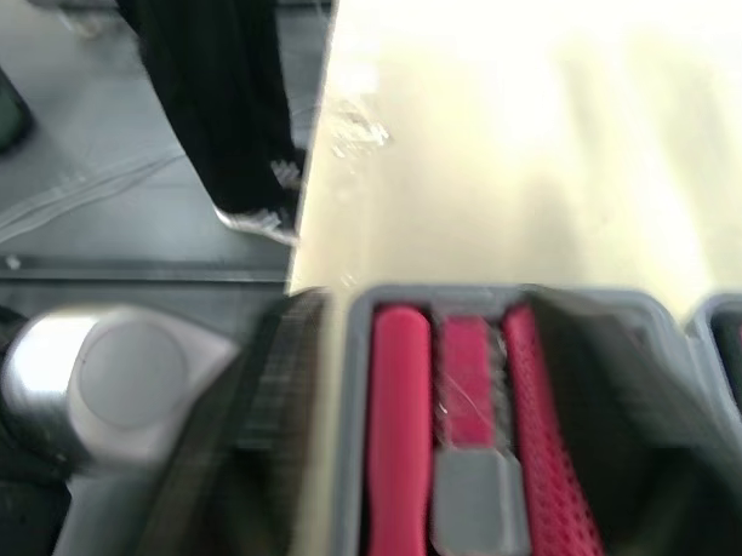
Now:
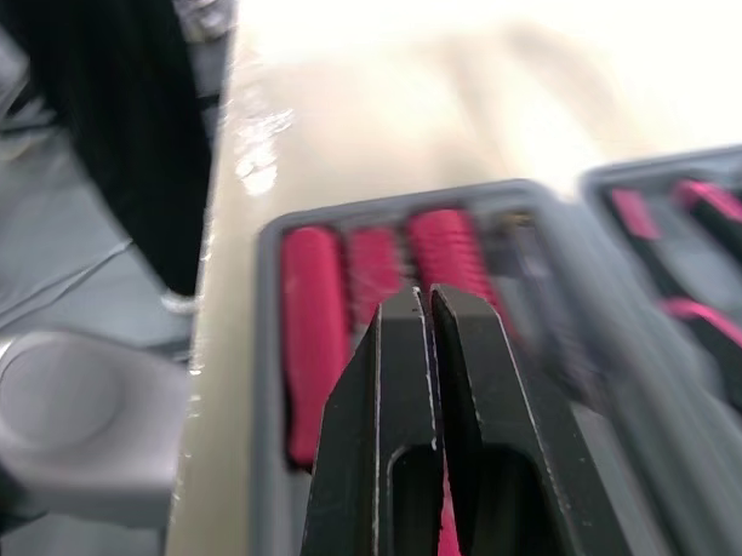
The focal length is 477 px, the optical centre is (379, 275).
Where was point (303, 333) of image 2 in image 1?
[387, 437]
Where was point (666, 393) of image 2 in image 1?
out of view
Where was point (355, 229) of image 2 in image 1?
[452, 317]
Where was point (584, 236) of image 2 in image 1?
[700, 387]
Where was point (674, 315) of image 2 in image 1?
out of view
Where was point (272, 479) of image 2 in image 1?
out of view
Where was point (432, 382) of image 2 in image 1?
on the gripper
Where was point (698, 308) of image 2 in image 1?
out of view
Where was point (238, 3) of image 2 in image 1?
out of view
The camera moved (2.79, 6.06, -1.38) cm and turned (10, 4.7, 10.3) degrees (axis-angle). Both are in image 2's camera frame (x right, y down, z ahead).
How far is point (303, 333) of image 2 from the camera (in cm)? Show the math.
In image 1: (387, 437)
Lens distortion: small
Without the rotation = (387, 437) rotated by (-10, -4.7, -10.3) degrees = (386, 535)
Disparity in y = 535 - 333 = 202 px
Pixels from centre = 535 - 275 = 260 px
Depth = (focal length · move down - pixels from centre · move ahead) / disparity = (477 · 6.06 - 260 · (-1.38)) / 202 = (2890.62 - (-358.8)) / 202 = 3249.42 / 202 = 16.1 cm
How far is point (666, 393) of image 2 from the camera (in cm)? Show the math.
In image 1: out of view, so can't triangulate
Depth ≈ 13.4 cm
